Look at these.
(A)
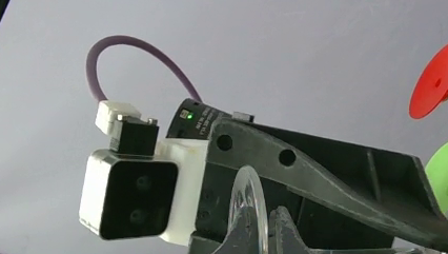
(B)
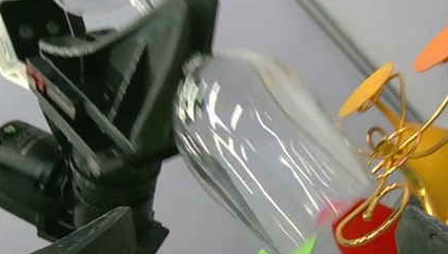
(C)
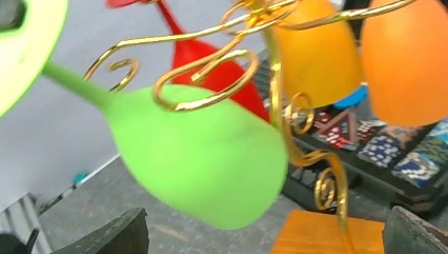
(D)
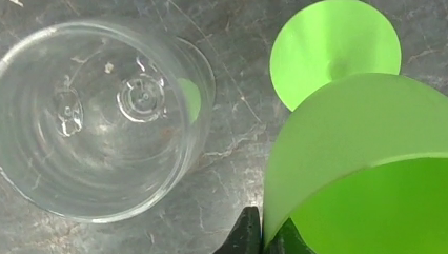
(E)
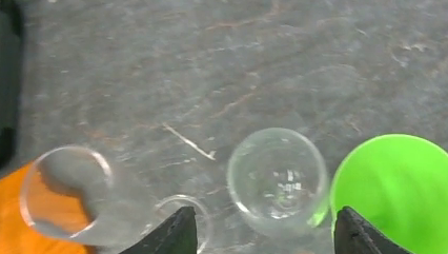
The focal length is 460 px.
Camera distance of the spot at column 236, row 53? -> About 50.3 cm.
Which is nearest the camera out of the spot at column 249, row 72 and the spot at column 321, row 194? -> The spot at column 321, row 194.
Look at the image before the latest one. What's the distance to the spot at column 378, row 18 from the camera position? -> About 24.5 cm.
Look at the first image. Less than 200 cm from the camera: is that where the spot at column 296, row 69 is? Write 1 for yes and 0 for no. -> 1
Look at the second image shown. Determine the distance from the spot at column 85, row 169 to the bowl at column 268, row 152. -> About 14.6 cm.
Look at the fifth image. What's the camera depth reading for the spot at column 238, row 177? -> About 27.9 cm.
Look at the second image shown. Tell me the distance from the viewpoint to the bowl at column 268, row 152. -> About 18.3 cm.
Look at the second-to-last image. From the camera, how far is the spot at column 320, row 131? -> About 12.8 cm.
